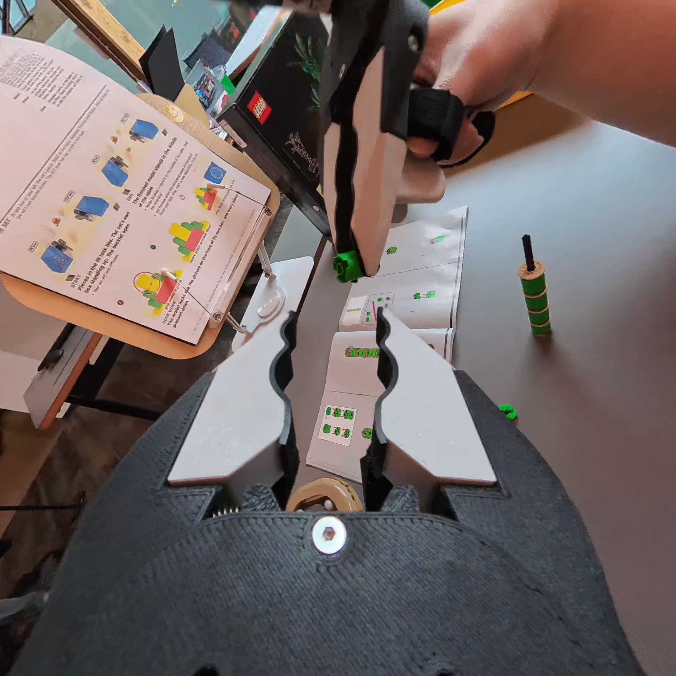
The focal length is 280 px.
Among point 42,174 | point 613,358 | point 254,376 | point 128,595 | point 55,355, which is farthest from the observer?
point 55,355

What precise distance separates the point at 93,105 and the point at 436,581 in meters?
0.561

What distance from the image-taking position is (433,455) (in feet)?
0.221

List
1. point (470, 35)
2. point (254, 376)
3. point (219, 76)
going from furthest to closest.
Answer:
point (219, 76), point (470, 35), point (254, 376)

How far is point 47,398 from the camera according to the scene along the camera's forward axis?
4.042 ft

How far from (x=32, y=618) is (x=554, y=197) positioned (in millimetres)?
3312

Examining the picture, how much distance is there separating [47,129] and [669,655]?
725 millimetres

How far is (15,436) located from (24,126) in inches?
197.14

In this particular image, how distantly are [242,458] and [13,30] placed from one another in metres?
5.174

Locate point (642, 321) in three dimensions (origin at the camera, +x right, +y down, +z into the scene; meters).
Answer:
(0.263, -0.014, 0.245)

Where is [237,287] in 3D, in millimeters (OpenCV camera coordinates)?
(-151, -76, 427)

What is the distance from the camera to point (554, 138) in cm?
36.8

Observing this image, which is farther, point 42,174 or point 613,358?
point 42,174

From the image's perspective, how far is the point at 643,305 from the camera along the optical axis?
0.249m

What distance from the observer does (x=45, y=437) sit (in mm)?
3527

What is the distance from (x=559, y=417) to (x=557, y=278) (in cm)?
14.5

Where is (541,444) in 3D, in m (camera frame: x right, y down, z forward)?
(0.179, 0.094, 0.250)

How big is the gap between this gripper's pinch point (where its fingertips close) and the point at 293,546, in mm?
116

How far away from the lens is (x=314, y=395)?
42.5 cm

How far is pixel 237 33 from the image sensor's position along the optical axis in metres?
4.341

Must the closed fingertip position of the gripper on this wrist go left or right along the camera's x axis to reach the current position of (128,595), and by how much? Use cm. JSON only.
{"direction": "left", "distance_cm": 3.2}

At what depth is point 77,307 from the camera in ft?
1.126

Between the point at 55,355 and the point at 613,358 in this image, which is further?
the point at 55,355

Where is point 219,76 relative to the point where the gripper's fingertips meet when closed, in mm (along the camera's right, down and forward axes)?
(-842, -1847, 1864)

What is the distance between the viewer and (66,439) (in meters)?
3.213

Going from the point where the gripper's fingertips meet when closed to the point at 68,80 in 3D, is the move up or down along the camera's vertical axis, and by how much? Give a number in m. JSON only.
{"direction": "up", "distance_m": 0.304}

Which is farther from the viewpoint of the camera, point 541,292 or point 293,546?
point 541,292
